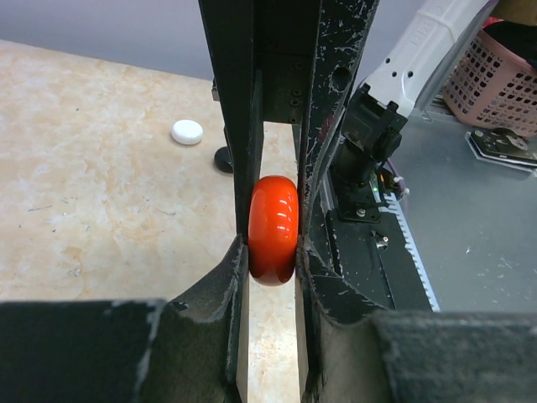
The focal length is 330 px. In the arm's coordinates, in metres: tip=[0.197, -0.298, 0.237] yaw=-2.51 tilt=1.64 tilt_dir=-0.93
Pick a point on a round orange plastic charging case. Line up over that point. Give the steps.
Round orange plastic charging case: pixel (273, 227)
Going straight down, the gripper lands at: (274, 244)
Offset right in the image ≈ -0.004 m
Offset up in the image ≈ -0.009 m (as if seen from straight overhead; perspective puts the point's pixel above the landing spot)
Image right, in the arm's axes = (cos(yaw), sin(yaw)) = (cos(-2.51), sin(-2.51)) = (-0.807, -0.590)
Image up, in the arm's axes = (-sin(yaw), cos(yaw)) = (0.590, -0.807)
Move = offset right * image right + offset up * image up = -0.004 * (-0.807, -0.590) + (-0.009) * (0.590, -0.807) = (-0.002, 0.010) m
Target = tip + move = (0.197, -0.298) + (-0.002, 0.010) = (0.195, -0.288) m
Distance to move = sqrt((-0.002)^2 + 0.010^2) = 0.010 m
Lined up before moving (within 0.02 m)? 0.010 < 0.02, so yes
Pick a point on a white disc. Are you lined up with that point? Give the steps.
White disc: pixel (187, 132)
Going straight down, the gripper lands at: (274, 244)
Offset right in the image ≈ -0.109 m
Offset up in the image ≈ 0.341 m
Image right, in the arm's axes = (cos(yaw), sin(yaw)) = (cos(-2.51), sin(-2.51)) = (-0.807, -0.590)
Image up, in the arm's axes = (-sin(yaw), cos(yaw)) = (0.590, -0.807)
Move = offset right * image right + offset up * image up = -0.109 * (-0.807, -0.590) + 0.341 * (0.590, -0.807) = (0.289, -0.211) m
Target = tip + move = (0.197, -0.298) + (0.289, -0.211) = (0.486, -0.509) m
Distance to move = sqrt(0.289^2 + (-0.211)^2) = 0.358 m
Lined up (within 0.02 m)? 0.358 >= 0.02, so no
